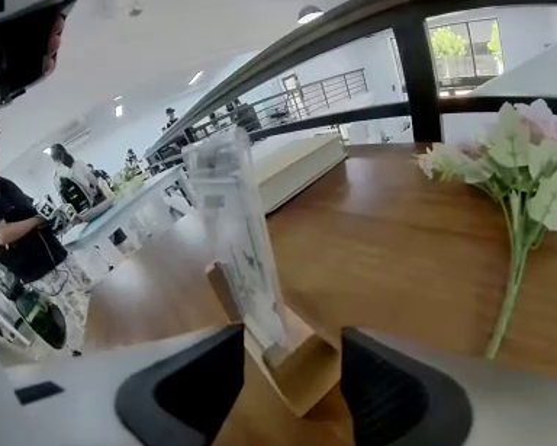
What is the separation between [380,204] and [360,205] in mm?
25

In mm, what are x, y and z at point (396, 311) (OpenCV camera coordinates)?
(78, 60, 130)

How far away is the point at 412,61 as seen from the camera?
29.5 centimetres

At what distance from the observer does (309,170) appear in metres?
0.344

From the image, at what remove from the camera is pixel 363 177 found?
0.989 ft

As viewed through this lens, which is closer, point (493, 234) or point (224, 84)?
point (493, 234)

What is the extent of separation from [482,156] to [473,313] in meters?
0.157

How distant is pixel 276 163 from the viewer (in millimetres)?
354

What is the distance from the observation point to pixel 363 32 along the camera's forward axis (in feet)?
1.028

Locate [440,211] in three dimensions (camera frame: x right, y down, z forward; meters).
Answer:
(0.157, -0.010, 0.181)

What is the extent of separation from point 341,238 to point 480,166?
0.513 ft

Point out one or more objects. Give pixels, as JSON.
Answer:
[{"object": "stand", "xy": [240, 252]}]

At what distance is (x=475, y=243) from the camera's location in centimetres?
13.6

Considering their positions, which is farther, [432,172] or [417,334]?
[432,172]

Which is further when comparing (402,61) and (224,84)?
(224,84)

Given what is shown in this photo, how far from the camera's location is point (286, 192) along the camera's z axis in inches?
12.93

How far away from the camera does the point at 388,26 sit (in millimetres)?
279

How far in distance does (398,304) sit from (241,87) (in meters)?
0.758
